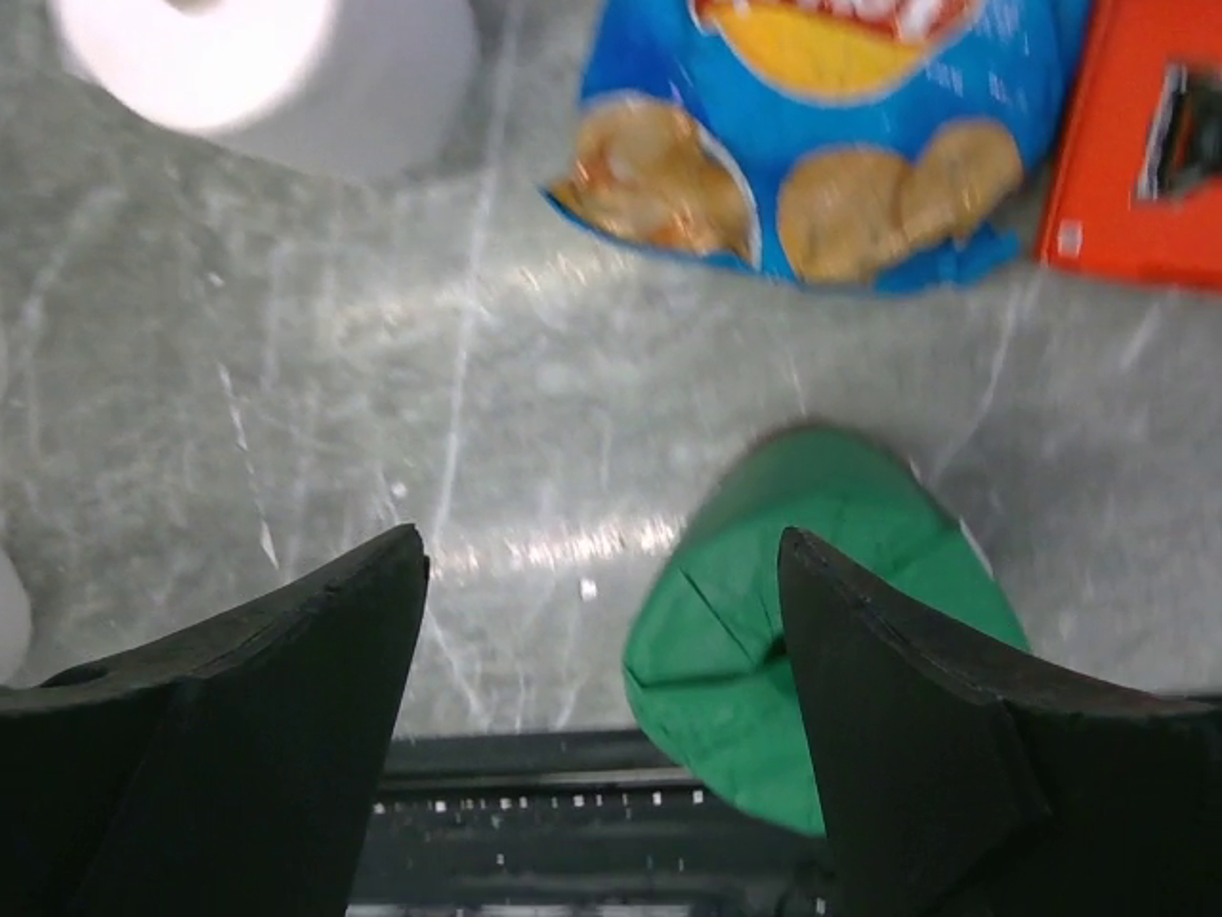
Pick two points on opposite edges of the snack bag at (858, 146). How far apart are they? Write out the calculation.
True size ≈ 16.9 cm
Edge pixels: (575, 146), (1047, 146)
Size in the image = 1047 - 575 = 472 px
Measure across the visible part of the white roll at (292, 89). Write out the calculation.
True size ≈ 13.2 cm
Edge pixels: (105, 89), (464, 89)
Size in the image = 464 - 105 = 359 px
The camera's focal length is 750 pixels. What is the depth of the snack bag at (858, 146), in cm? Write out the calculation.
Distance = focal length * true size / size in the image = 750 * 16.9 / 472 = 26.9 cm
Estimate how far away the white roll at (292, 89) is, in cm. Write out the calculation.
Distance = focal length * true size / size in the image = 750 * 13.2 / 359 = 27.6 cm
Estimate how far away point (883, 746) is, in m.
0.089
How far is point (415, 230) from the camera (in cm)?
34.8
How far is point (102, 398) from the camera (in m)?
0.409
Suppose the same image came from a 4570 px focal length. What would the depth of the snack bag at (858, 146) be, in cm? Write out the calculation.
Distance = focal length * true size / size in the image = 4570 * 16.9 / 472 = 163.6 cm
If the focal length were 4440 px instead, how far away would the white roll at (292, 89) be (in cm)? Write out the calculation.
Distance = focal length * true size / size in the image = 4440 * 13.2 / 359 = 163.3 cm
